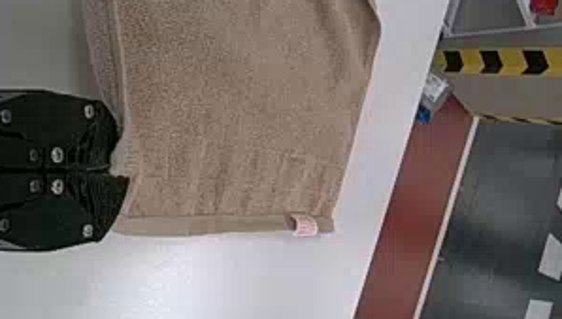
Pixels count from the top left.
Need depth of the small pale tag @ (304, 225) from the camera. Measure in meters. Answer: 0.381 m.
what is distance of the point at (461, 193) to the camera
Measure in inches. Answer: 117.0 in.
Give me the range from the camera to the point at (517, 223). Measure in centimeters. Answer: 425.3 cm.
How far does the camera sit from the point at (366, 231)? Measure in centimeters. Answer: 48.2 cm.
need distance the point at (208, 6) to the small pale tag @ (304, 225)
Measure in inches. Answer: 8.2 in.
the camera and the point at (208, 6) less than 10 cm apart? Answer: Nope.
